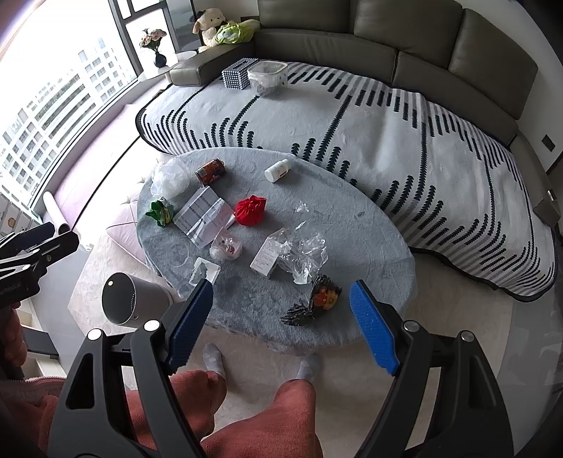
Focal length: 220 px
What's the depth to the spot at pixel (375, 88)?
Around 90.1cm.
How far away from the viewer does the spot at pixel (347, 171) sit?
Around 71.8cm.
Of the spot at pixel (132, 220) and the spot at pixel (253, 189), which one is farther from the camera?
The spot at pixel (132, 220).
